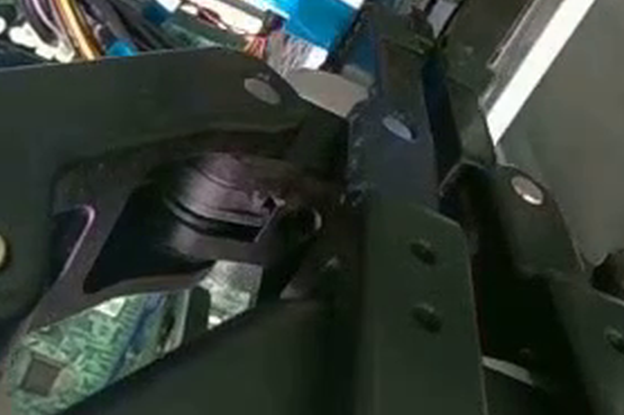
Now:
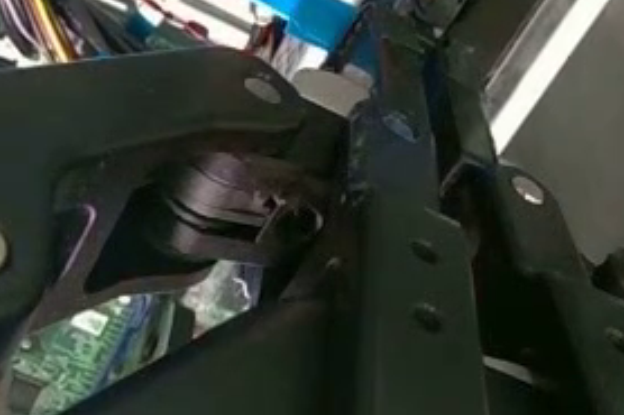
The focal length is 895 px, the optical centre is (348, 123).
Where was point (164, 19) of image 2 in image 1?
[179, 5]
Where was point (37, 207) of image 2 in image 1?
on the gripper
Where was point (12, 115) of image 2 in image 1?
on the gripper
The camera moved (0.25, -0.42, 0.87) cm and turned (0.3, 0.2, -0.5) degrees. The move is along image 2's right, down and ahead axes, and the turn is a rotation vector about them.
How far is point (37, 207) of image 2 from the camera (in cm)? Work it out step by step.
In image 1: it moves with the camera, so can't triangulate
Estimated depth ≈ 7.5 cm
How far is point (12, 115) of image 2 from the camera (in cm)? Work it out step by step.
In image 1: it moves with the camera, so can't triangulate
Estimated depth ≈ 8.4 cm
